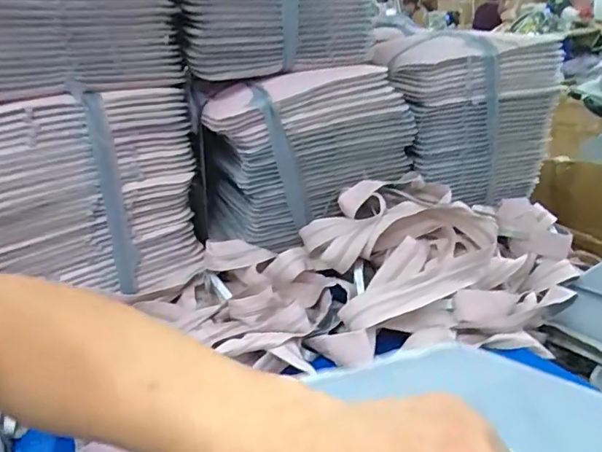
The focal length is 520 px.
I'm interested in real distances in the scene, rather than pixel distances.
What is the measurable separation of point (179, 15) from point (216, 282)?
37.6 centimetres

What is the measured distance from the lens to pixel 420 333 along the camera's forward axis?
23.77 inches

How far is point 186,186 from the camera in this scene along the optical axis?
29.36 inches

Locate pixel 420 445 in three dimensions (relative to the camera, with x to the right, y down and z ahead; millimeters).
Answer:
(50, 91, 214)

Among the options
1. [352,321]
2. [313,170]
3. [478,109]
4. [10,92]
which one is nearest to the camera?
[352,321]

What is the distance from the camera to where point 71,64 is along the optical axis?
679mm

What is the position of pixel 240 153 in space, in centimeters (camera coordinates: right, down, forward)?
(-8.7, -10.5, 74.7)

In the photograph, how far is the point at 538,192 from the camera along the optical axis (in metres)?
1.685

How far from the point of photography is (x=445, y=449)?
209 mm

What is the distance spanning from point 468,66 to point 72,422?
2.664 ft

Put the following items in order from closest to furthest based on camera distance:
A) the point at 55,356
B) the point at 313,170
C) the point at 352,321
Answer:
the point at 55,356, the point at 352,321, the point at 313,170

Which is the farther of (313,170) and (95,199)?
(313,170)

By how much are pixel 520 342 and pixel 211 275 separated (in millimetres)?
418

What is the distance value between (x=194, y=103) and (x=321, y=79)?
19.2cm

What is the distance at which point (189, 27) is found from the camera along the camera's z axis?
726 millimetres

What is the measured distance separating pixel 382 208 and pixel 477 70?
317 millimetres

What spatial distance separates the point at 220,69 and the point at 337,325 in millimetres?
408

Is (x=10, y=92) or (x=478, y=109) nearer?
(x=10, y=92)

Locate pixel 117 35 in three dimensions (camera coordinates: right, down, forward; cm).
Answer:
(-23.8, -24.8, 67.2)

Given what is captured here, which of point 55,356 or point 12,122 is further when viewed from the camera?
point 12,122

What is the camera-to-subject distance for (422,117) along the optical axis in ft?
2.875

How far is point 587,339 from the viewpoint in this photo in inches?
27.56

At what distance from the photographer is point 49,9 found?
63.8 centimetres
